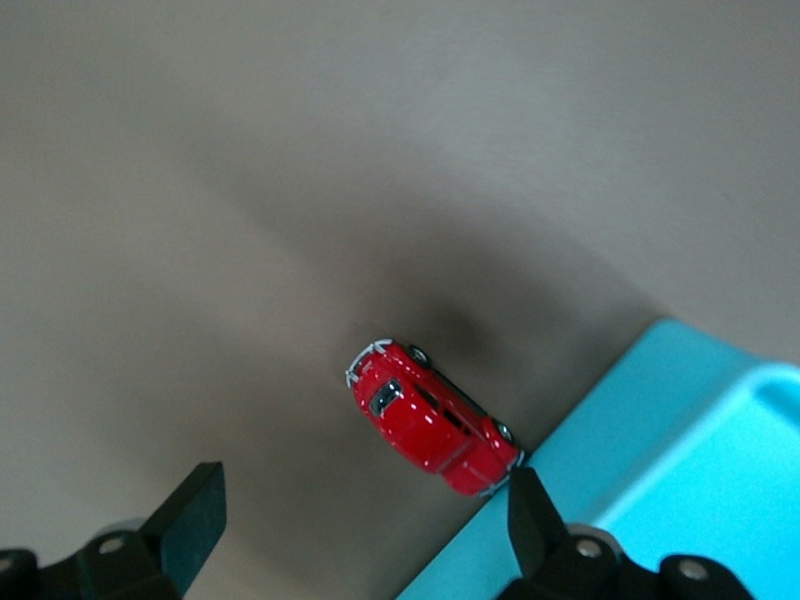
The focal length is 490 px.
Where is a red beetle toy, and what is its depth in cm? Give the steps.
Position in the image: (431, 419)
Edges: (358, 355), (500, 482)
Span in the image = √((500 − 358)² + (482 − 355)²) = 191 px
True span ≈ 11.0 cm
Depth = focal length × true span ÷ span in the image = 490 × 11.0 ÷ 191 = 28.2 cm
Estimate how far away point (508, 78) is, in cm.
24.6
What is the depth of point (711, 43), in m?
0.231
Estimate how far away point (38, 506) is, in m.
0.355
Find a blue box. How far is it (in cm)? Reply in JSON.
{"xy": [650, 438], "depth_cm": 20.0}
